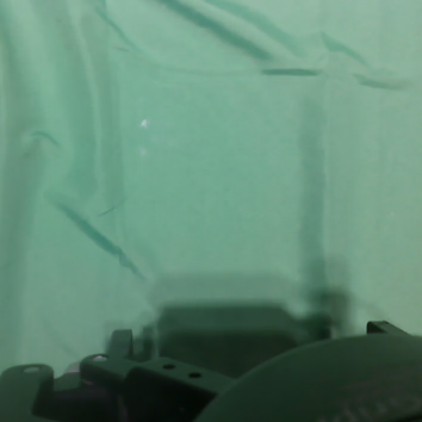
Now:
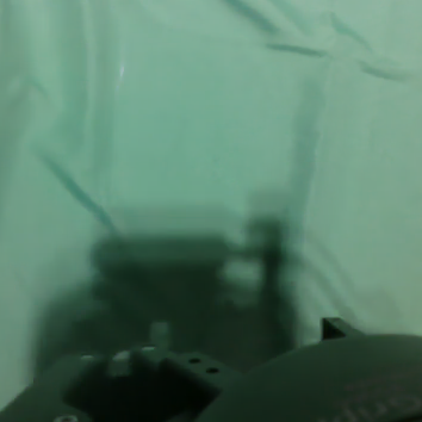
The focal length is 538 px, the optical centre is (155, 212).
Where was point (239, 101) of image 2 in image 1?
[242, 129]
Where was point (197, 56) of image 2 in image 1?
[196, 91]
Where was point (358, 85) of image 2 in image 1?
[358, 98]
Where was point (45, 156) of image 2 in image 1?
[61, 203]
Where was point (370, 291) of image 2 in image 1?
[403, 304]
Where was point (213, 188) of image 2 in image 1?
[228, 216]
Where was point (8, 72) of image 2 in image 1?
[20, 128]
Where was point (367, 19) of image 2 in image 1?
[358, 35]
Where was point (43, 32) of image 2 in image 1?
[49, 88]
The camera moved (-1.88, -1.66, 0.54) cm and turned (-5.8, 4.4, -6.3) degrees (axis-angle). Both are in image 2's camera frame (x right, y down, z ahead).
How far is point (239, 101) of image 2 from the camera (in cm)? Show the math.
Match in image 1: (242, 129)
Lens distortion: small
Without the rotation = (242, 129) rotated by (5.8, -4.4, 6.3) degrees = (213, 81)
Parallax in x = 213 − 239 = -26 px
Pixels from centre = 213 − 155 = 58 px
Depth = (focal length × move right − pixels from centre × move ahead) / parallax = (538 × (-1.88) − 58 × 0.54) / (-26) = (-1011.44 − 31.32) / (-26) = -1042.76 / (-26) = 40.1 cm
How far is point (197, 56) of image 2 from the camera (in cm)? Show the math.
Match in image 1: (196, 91)
Lens distortion: small
Without the rotation = (196, 91) rotated by (5.8, -4.4, 6.3) degrees = (172, 36)
Parallax in x = 172 − 197 = -25 px
Pixels from centre = 172 − 155 = 17 px
Depth = (focal length × move right − pixels from centre × move ahead) / parallax = (538 × (-1.88) − 17 × 0.54) / (-25) = (-1011.44 − 9.18) / (-25) = -1020.62 / (-25) = 40.8 cm
